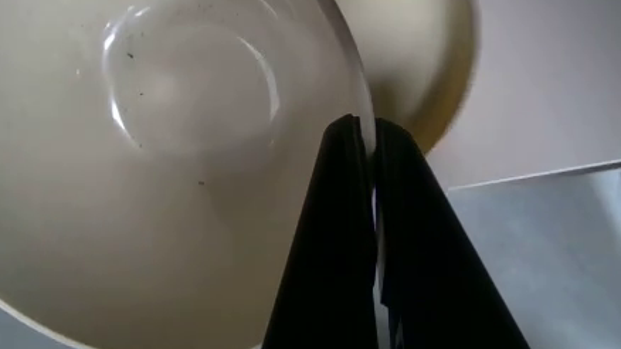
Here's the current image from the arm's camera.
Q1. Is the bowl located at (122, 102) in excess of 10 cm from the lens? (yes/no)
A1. Yes

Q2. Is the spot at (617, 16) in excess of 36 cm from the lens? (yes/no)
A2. No

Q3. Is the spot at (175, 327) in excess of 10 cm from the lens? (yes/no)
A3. Yes

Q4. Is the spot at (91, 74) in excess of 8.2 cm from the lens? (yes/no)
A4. Yes

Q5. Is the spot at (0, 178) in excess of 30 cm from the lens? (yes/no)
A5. No

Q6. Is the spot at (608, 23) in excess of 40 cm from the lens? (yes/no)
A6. No

